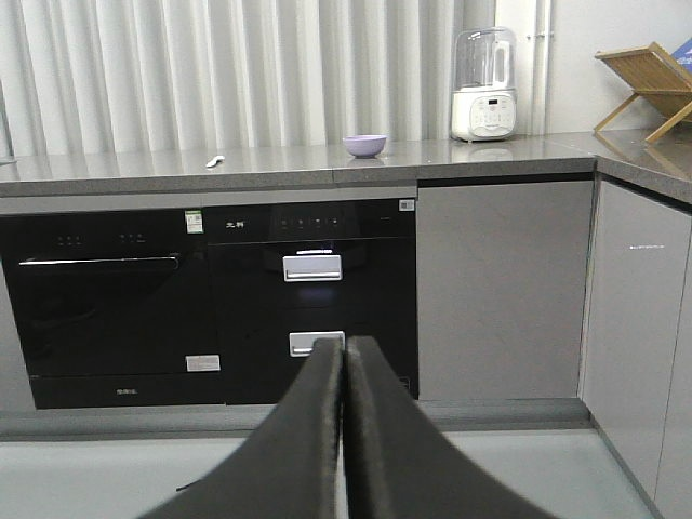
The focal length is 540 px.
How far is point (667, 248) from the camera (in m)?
1.067
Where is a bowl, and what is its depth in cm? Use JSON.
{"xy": [363, 146], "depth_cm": 153.8}
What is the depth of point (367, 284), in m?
1.512
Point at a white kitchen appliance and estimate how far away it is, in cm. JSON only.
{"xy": [483, 96], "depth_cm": 173.9}
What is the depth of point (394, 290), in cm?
151.3
